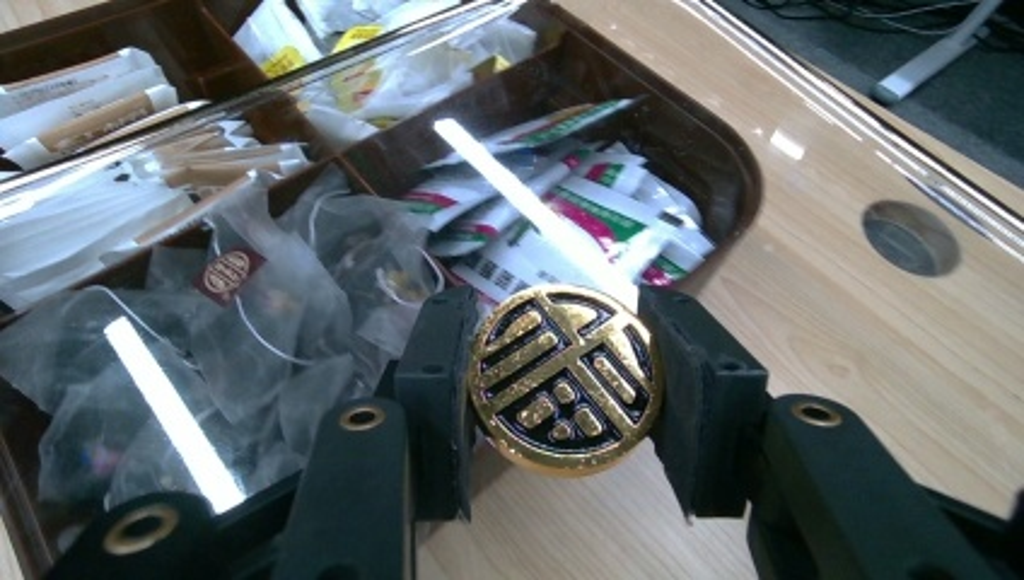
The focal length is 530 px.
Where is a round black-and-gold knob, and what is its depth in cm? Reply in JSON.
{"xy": [563, 378], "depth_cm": 8.7}
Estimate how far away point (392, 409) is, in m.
0.069
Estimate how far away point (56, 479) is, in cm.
13.9
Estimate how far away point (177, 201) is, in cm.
18.7
